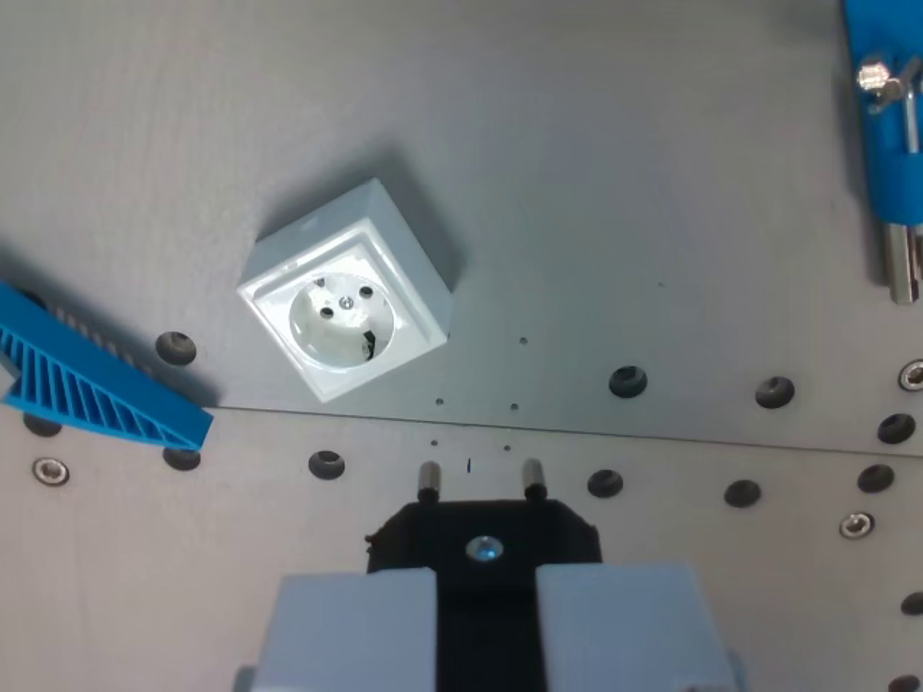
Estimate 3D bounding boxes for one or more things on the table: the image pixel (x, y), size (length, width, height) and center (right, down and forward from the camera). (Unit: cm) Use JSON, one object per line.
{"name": "white power socket", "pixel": [346, 289], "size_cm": [6.2, 6.1, 5.0], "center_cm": [-4.4, -2.5, 36.0]}

